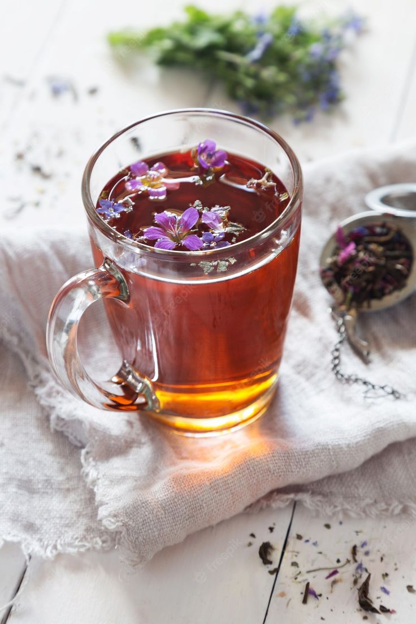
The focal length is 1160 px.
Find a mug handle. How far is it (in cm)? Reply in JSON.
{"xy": [67, 349], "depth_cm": 43.6}
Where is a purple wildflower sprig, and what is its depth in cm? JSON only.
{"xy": [193, 228], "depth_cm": 42.7}
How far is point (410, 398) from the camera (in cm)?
49.3
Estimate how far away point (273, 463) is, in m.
0.463
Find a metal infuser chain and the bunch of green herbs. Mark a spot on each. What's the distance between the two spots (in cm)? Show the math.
Metal infuser chain: at (353, 377), depth ≈ 50.1 cm
Bunch of green herbs: at (255, 56), depth ≈ 65.1 cm
Difference in the image plane ≈ 17.5 cm
Depth difference = 65.1 - 50.1 = 15.0 cm
Straight-line distance = √(difference in the image plane² + depth difference²) = √(17.5² + 15.0²) = 23.0 cm
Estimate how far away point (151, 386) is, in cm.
47.1
